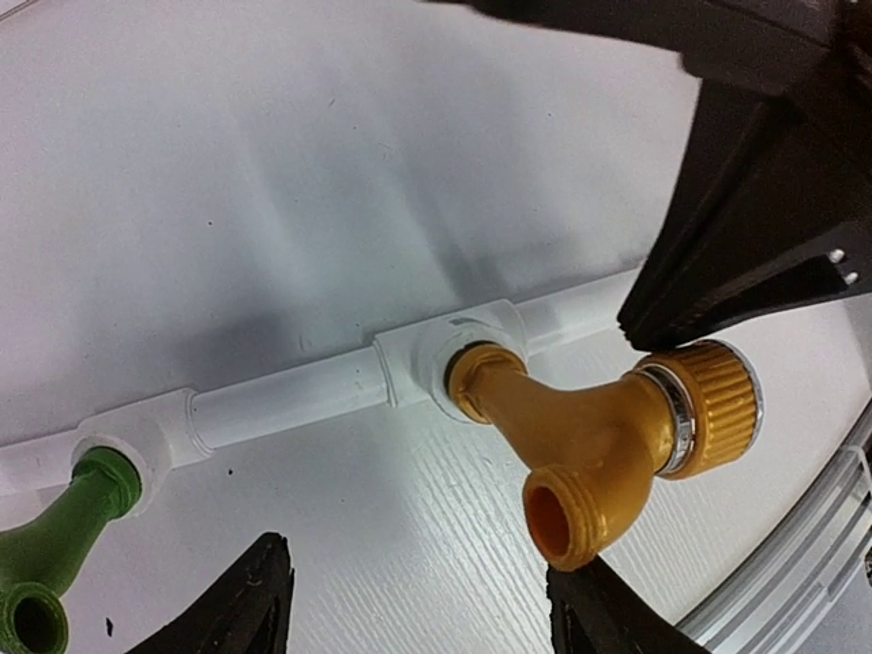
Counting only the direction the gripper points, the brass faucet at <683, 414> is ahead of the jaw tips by 18 millimetres.
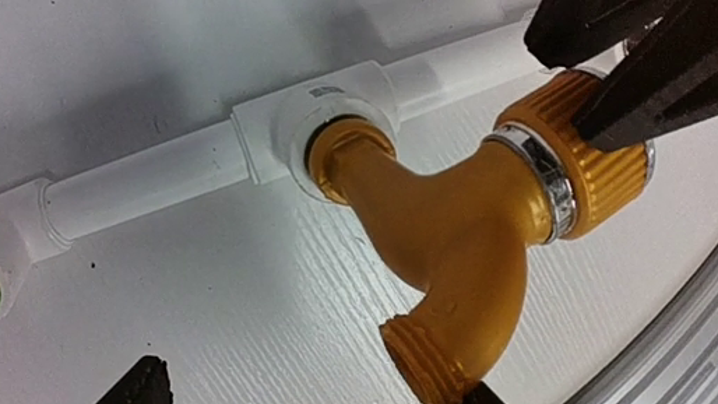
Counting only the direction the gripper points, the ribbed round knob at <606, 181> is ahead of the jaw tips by 17 millimetres.
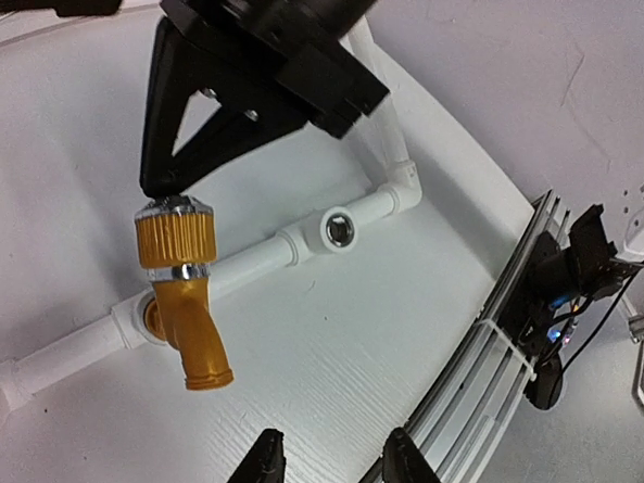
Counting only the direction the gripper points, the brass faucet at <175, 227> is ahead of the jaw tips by 74 millimetres.
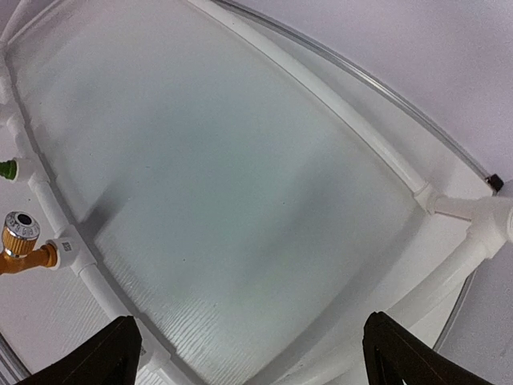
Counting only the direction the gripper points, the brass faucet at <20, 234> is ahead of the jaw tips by 93 millimetres.
